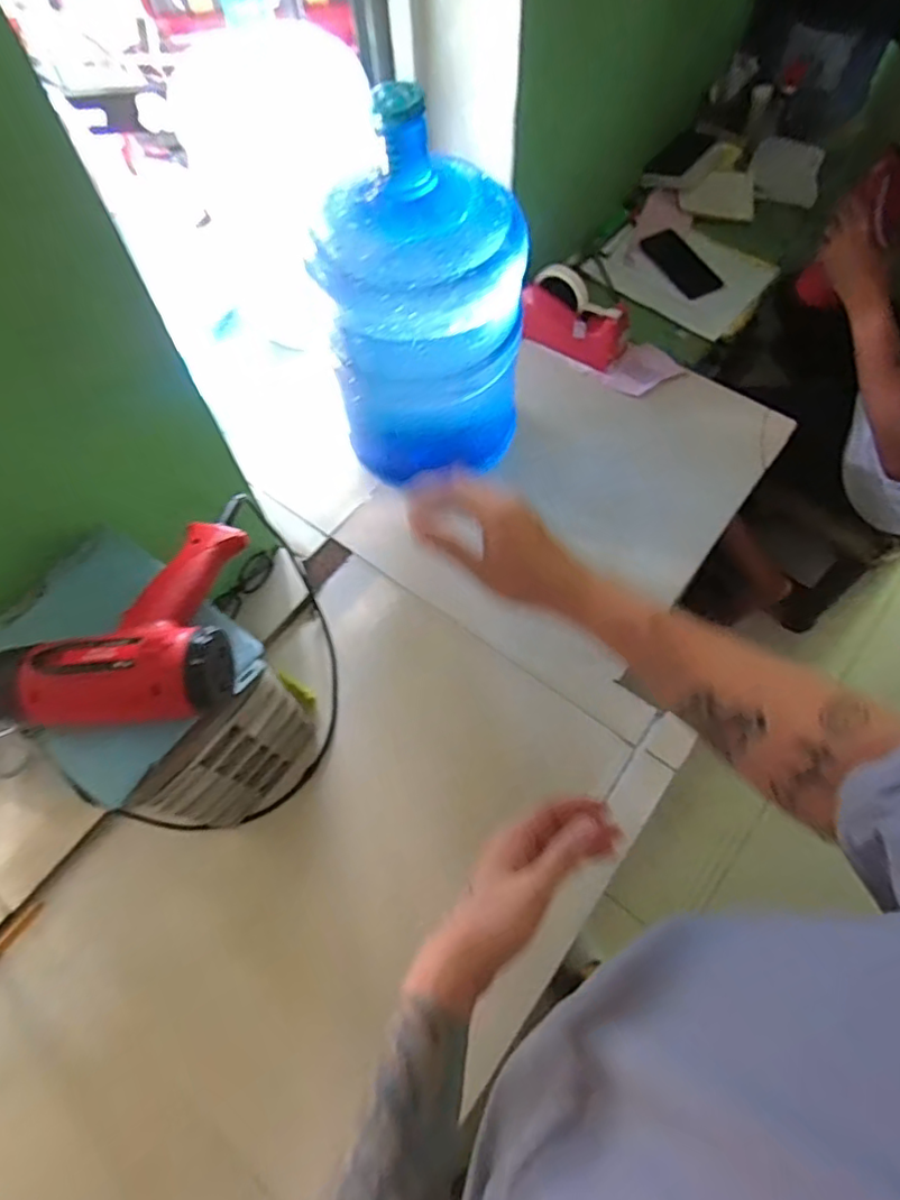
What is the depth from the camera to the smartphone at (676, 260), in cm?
119.5
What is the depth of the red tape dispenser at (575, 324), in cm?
105.5
